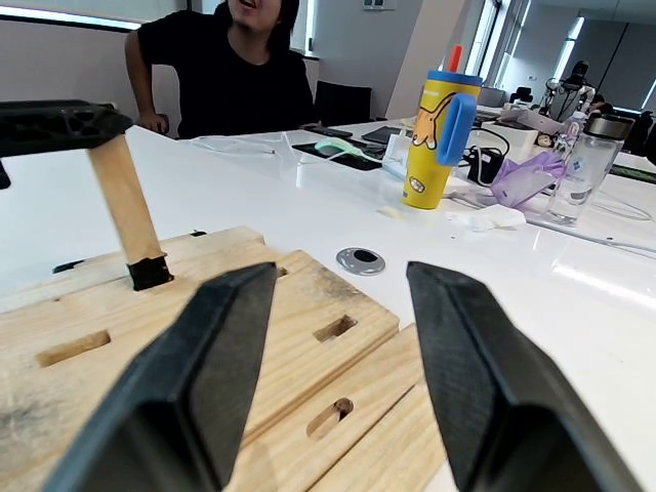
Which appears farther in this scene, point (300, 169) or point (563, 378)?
point (300, 169)

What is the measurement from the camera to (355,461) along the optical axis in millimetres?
155

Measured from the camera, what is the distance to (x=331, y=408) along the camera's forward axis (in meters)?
0.179

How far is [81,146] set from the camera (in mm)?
172

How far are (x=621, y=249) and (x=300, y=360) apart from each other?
1.855 ft

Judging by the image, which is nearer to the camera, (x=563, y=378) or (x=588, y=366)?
(x=563, y=378)

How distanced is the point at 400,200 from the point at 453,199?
12.3cm

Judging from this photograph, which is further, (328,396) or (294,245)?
(294,245)

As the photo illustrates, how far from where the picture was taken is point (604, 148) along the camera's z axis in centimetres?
49.2

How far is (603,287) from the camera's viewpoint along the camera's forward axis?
0.380 m

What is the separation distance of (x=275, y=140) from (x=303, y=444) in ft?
2.695

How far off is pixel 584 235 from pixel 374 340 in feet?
1.616

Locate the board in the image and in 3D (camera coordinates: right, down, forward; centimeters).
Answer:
(308, 327), at (-1.8, 4.9, 22.5)

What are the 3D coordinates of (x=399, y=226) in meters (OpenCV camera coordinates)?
(0.099, -0.052, 0.467)

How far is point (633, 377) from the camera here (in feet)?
0.831

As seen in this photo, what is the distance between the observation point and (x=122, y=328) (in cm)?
20.5

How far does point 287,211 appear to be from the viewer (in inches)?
18.05

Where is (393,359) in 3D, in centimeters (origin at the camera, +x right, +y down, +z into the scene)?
(4.1, 6.8, 21.4)
